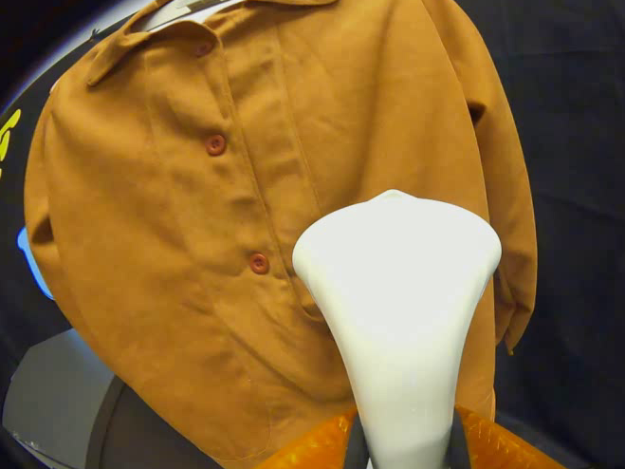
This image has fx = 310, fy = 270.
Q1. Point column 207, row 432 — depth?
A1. Its depth is about 21.3 cm.

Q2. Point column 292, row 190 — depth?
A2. Its depth is about 20.0 cm.

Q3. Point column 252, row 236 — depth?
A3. Its depth is about 20.8 cm.

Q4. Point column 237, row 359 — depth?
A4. Its depth is about 22.4 cm.

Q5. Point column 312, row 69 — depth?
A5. Its depth is about 18.6 cm.

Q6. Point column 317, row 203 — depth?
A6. Its depth is about 20.0 cm.

